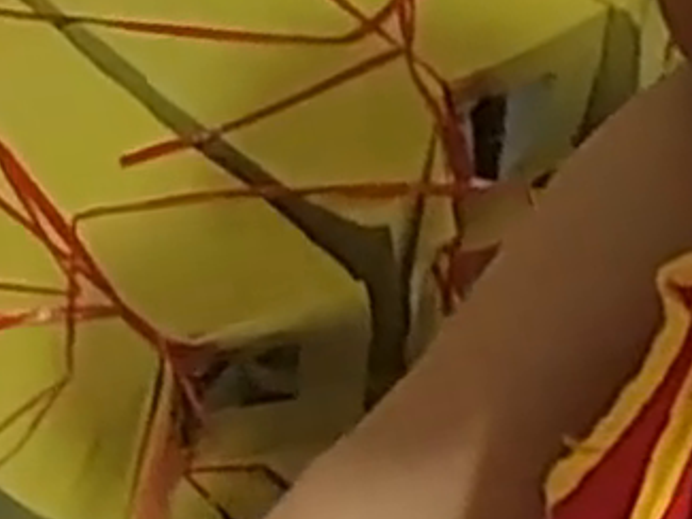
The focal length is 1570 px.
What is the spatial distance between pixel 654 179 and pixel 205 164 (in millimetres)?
560

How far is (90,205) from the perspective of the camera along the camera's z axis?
2.913ft

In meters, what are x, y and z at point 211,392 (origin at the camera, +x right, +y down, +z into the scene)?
(-0.079, 0.078, 0.914)

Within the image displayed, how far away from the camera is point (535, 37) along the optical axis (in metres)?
0.96

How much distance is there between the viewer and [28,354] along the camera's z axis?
83.9 cm

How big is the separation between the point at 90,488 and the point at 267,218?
18.4 cm

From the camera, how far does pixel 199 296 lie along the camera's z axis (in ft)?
2.79

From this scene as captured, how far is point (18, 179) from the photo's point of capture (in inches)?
35.40

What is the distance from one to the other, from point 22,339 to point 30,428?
0.06m

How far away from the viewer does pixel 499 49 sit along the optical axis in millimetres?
960

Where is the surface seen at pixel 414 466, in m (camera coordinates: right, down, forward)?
(0.016, 0.048, 0.362)

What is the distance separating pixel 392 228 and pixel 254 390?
13.8 centimetres

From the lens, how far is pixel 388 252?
2.864 feet

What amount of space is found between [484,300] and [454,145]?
584 mm

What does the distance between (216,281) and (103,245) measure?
7.2cm

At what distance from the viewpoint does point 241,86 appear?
94.1cm

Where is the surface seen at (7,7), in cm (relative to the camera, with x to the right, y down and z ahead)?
(-21.0, -15.7, 96.3)

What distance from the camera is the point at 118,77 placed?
0.94 metres
